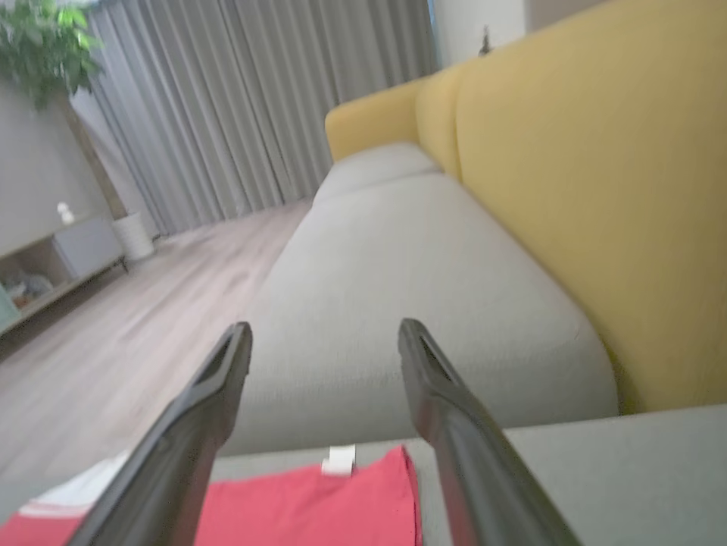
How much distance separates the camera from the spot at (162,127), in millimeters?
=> Depth: 3325 millimeters.
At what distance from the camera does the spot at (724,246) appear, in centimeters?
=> It's roughly 35.3 centimeters from the lens.
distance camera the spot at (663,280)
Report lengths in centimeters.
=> I'd estimate 41.9 centimeters.
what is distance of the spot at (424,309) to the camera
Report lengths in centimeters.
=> Its depth is about 53.7 centimeters.
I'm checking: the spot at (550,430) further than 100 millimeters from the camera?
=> Yes.
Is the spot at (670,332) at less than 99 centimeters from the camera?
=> Yes.
